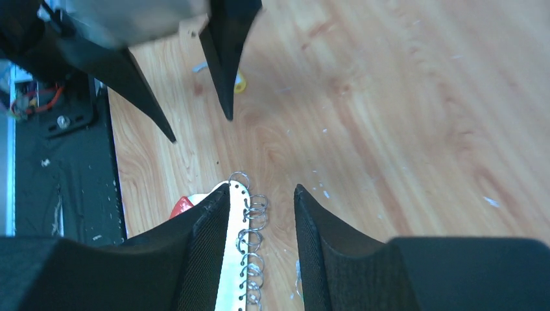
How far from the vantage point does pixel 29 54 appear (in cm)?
30.8

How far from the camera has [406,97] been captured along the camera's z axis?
1.008 ft

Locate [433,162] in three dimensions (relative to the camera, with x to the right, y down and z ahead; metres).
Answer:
(0.163, 0.009, 0.280)

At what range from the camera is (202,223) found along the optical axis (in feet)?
0.297

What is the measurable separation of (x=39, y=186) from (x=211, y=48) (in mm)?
279

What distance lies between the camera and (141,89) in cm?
17.7

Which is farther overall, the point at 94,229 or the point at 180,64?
the point at 180,64

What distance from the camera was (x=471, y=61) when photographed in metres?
0.313

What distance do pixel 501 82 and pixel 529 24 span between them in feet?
0.288

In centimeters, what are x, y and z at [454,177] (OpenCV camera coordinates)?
(18.0, 2.3, 27.3)

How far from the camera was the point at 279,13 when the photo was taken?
1.212ft

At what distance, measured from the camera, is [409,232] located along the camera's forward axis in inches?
10.26

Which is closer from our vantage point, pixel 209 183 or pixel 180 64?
pixel 209 183

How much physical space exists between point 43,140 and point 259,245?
0.298m

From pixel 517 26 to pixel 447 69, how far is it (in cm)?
10.1

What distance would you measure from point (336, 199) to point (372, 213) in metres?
0.037

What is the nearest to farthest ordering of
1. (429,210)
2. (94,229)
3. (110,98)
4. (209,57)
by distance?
(209,57)
(429,210)
(94,229)
(110,98)

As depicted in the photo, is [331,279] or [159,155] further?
[159,155]

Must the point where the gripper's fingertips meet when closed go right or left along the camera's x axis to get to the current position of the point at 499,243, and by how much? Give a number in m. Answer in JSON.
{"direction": "right", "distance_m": 0.033}

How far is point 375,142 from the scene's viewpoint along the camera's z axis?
29.4 centimetres

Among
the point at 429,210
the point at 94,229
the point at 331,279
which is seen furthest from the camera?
the point at 94,229

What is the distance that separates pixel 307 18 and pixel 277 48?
6.0 centimetres

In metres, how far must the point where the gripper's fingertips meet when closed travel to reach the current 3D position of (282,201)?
0.140

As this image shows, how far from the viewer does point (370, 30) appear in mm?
344

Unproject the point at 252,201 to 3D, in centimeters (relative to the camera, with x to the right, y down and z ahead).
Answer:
(-2.0, 4.9, 28.9)

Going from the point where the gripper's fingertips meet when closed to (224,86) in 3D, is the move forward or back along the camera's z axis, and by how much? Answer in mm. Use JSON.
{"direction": "forward", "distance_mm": 63}

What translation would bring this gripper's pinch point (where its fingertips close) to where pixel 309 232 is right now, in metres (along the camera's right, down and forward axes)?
(0.017, 0.004, -0.065)
